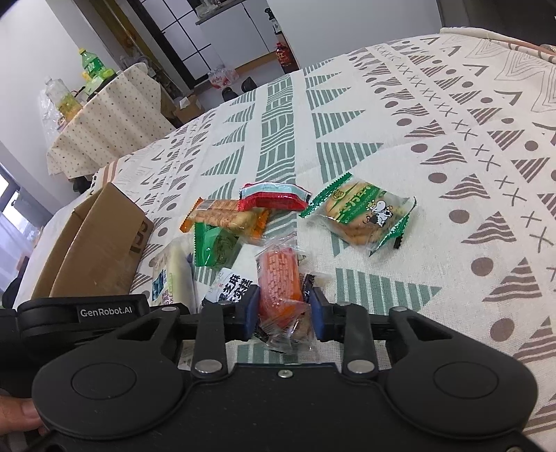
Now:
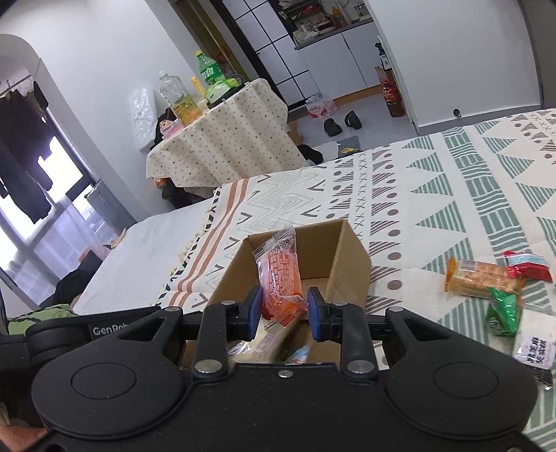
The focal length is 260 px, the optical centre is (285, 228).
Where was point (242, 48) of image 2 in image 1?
[148, 30]
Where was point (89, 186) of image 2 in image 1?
[15, 193]
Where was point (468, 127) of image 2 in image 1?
[296, 72]
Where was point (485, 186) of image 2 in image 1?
[280, 125]
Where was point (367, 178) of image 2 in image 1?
[191, 140]
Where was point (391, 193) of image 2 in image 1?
[197, 150]
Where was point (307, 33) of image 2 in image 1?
[208, 7]
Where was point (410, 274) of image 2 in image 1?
[176, 220]
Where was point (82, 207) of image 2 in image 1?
[12, 215]
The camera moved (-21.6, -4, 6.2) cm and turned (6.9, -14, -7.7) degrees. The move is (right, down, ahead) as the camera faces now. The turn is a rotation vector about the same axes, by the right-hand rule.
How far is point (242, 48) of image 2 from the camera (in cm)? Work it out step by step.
In image 1: (148, 30)
Lens distortion: too large to triangulate
Depth ≈ 268.2 cm
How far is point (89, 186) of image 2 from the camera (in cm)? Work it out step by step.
In image 1: (15, 193)
Lens distortion: too large to triangulate
Depth ≈ 218.9 cm
